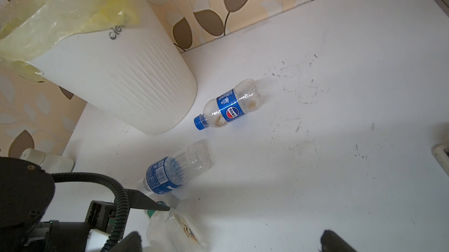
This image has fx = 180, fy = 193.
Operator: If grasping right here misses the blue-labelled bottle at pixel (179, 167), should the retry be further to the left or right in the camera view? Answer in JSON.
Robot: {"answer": "left"}
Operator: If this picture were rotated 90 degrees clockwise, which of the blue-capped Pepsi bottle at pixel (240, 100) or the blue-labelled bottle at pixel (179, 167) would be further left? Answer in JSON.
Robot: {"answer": "the blue-labelled bottle"}
